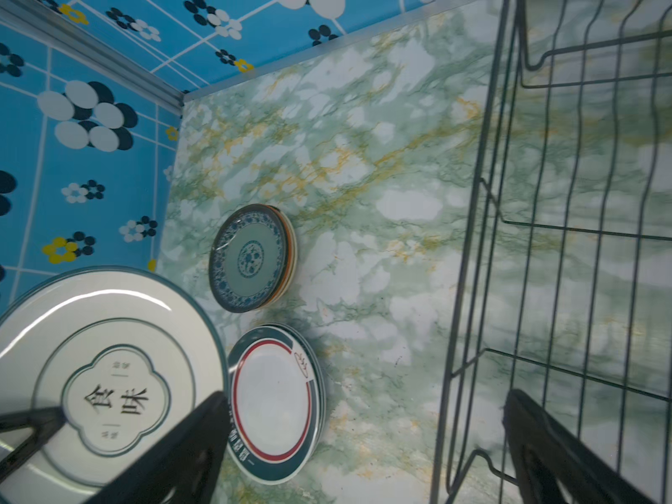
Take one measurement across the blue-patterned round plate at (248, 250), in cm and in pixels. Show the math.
Actual size ≈ 14.9 cm
Edge pixels: (246, 310), (250, 205)
Size in pixels = √((250 - 246)² + (310 - 205)²) = 105 px
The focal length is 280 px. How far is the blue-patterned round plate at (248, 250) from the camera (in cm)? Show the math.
Depth = focal length · actual size / size in pixels = 280 · 14.9 / 105 = 39.7 cm
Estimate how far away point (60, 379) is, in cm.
22.5
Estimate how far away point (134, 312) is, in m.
0.236
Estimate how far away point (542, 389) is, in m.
0.263
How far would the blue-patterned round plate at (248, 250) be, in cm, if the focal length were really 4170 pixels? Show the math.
Depth = focal length · actual size / size in pixels = 4170 · 14.9 / 105 = 591.7 cm
